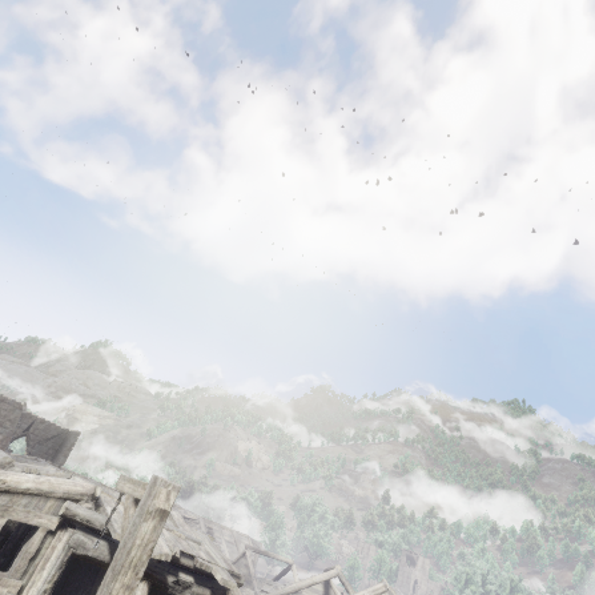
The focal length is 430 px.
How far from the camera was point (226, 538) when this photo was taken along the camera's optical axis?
53.5m

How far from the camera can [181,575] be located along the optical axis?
38.4 ft

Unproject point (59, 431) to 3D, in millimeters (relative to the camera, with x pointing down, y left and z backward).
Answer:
(9959, 18375, -34048)

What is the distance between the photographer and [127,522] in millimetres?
5467

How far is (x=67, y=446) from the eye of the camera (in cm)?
3097

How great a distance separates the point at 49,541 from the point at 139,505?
6.94 meters

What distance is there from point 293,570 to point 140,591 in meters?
37.0

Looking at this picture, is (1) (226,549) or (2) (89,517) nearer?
(2) (89,517)

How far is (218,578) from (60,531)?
395 cm

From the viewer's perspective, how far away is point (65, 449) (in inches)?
1212

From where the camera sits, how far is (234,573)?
1231 centimetres

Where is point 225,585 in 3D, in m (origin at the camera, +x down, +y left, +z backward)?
(6.89, 1.78, -11.37)

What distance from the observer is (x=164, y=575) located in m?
11.4

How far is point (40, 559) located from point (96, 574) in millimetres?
2842

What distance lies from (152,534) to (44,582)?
7.02 metres

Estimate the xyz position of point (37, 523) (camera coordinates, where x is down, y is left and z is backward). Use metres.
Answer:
(4.92, 5.80, -10.12)

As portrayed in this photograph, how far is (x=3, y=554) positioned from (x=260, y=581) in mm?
31592

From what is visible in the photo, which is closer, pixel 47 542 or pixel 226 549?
pixel 47 542

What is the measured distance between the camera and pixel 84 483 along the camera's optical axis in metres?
10.9

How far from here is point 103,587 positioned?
4.88 m
